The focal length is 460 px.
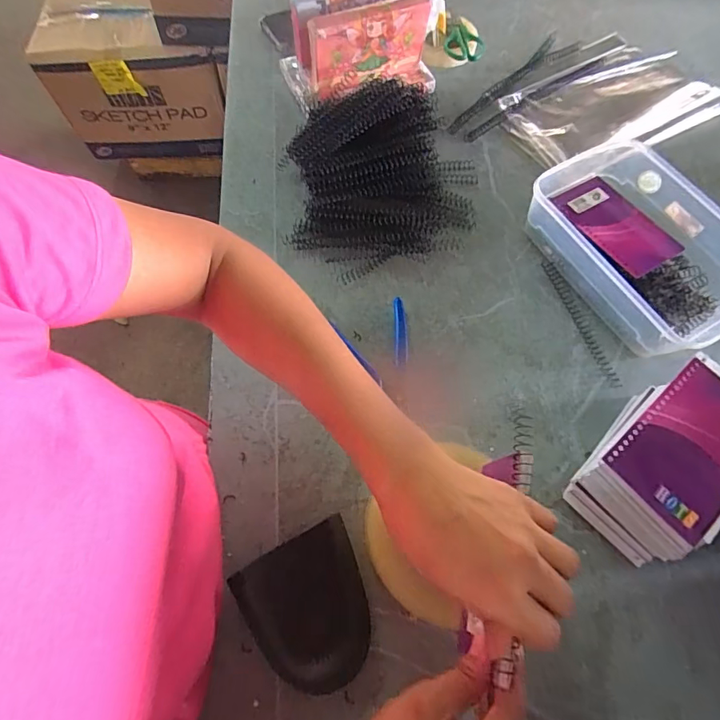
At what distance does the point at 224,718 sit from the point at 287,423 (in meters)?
0.23

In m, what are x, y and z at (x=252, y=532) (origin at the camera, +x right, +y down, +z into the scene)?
(-0.095, 0.149, 0.416)

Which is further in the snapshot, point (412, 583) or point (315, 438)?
point (315, 438)

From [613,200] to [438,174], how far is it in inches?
8.29

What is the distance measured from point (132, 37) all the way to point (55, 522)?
59.92 inches

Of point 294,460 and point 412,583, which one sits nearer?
point 412,583

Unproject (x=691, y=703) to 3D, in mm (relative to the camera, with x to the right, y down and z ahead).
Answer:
(260, 267, 397)

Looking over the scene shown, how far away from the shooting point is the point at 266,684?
0.38 meters

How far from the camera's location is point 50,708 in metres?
0.19

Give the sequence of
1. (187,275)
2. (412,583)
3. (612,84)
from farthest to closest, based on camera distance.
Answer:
1. (612,84)
2. (412,583)
3. (187,275)

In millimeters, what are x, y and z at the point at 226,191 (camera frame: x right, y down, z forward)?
(-168, -213, 554)

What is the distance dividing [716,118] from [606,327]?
42.5cm

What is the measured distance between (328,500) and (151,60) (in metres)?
1.34

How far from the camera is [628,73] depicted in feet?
2.26

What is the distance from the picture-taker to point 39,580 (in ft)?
0.61

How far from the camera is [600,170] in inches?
22.21

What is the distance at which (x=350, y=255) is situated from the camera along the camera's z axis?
511mm

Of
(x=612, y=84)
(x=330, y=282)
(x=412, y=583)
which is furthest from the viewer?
(x=612, y=84)

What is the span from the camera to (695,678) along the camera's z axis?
402 mm

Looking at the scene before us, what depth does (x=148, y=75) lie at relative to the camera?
1.24 m

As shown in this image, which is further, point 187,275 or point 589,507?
point 589,507

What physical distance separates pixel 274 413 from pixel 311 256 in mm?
186

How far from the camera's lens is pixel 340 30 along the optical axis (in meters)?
0.52
